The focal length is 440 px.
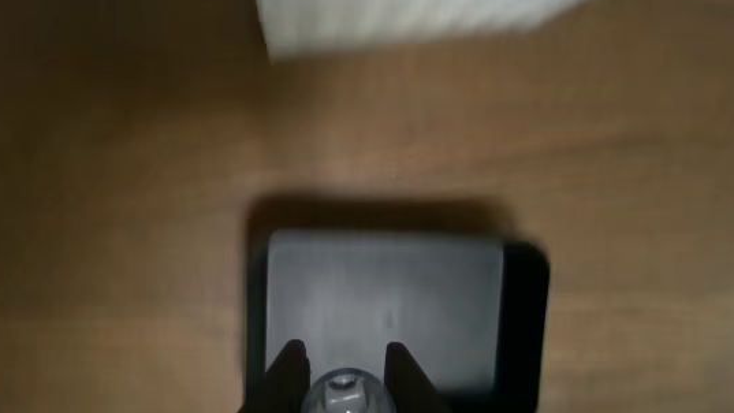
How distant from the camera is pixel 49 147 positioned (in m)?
0.260

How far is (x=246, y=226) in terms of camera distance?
0.285m

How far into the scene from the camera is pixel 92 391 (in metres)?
0.278

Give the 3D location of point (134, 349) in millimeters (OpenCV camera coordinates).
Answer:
(-152, 93, 281)

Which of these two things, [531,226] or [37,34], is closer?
[37,34]

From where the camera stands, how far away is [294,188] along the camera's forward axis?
288 millimetres

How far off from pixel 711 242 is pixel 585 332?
119mm

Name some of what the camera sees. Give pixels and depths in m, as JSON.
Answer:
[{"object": "black tray", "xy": [465, 297], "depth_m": 0.313}]

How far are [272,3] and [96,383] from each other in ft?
0.873

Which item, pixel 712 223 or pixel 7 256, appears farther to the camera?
pixel 712 223

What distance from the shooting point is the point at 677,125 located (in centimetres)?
33.1

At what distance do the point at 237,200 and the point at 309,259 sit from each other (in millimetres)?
61

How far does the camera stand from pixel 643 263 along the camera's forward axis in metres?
0.338

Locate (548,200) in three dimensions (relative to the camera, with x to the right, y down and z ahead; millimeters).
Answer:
(128, -4, 320)

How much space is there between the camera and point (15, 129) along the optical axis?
256 mm

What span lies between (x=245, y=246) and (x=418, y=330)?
5.18 inches

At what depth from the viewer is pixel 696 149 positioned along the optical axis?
336 mm

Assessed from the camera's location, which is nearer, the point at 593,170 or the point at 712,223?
the point at 593,170
